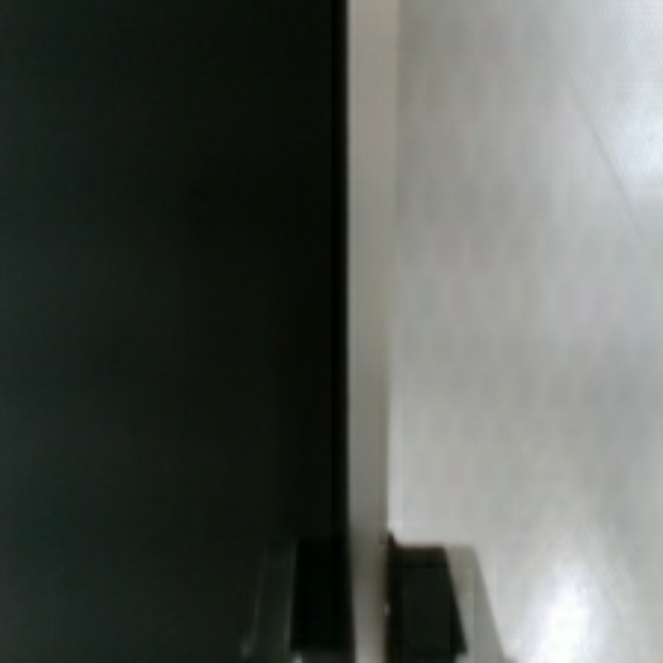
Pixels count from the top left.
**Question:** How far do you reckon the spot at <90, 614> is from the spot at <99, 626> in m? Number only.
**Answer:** 0.003

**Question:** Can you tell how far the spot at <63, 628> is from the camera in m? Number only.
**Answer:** 0.132

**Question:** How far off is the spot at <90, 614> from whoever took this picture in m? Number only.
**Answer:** 0.131

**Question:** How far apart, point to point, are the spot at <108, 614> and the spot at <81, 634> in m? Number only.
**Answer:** 0.009

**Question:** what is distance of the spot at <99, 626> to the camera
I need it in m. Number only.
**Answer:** 0.131

